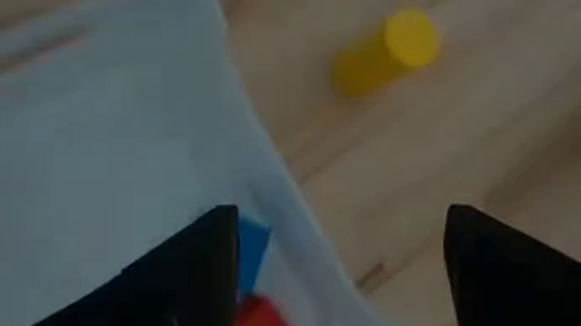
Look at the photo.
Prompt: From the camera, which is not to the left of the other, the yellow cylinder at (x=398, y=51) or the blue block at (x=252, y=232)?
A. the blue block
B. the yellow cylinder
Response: B

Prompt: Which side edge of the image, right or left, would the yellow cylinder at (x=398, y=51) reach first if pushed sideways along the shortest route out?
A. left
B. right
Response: B

